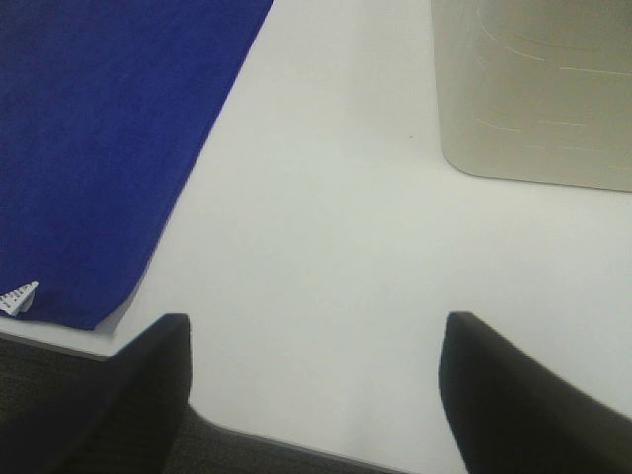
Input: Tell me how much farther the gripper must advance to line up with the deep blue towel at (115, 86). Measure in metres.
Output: 0.376 m
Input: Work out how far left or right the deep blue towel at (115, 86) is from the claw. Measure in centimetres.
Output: left by 17.8 cm
